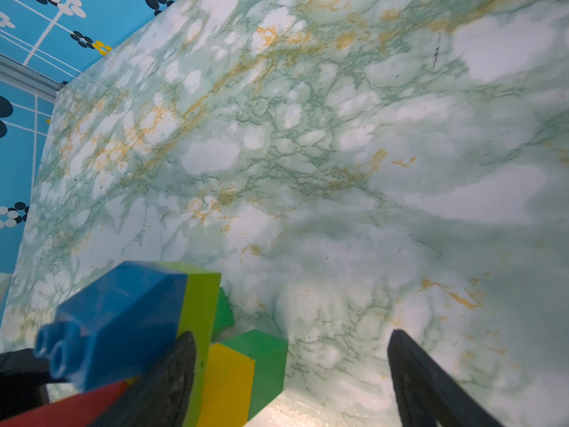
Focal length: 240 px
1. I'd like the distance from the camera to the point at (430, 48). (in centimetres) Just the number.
15.3
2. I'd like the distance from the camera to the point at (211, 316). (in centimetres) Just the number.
10.1
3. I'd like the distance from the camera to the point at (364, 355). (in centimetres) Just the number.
14.4
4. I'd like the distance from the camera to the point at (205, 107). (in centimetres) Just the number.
26.0
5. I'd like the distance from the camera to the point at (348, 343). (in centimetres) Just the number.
15.0
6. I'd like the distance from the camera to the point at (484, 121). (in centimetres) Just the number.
13.3
